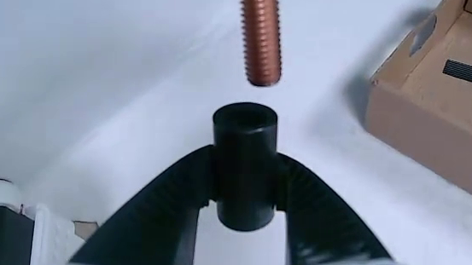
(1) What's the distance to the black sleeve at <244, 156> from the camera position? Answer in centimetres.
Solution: 12.7 cm
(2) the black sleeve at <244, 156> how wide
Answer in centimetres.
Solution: 2.3 cm
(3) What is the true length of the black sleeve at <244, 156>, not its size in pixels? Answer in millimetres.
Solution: 47 mm
